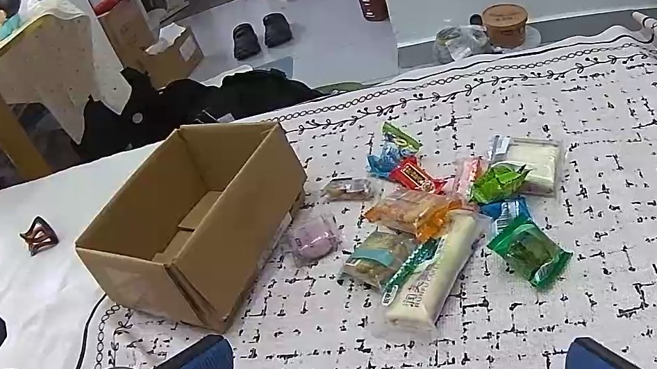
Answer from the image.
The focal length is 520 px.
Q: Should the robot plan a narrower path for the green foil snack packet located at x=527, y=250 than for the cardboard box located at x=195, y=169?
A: yes
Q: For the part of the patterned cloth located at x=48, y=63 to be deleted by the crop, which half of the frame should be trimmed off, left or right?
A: left
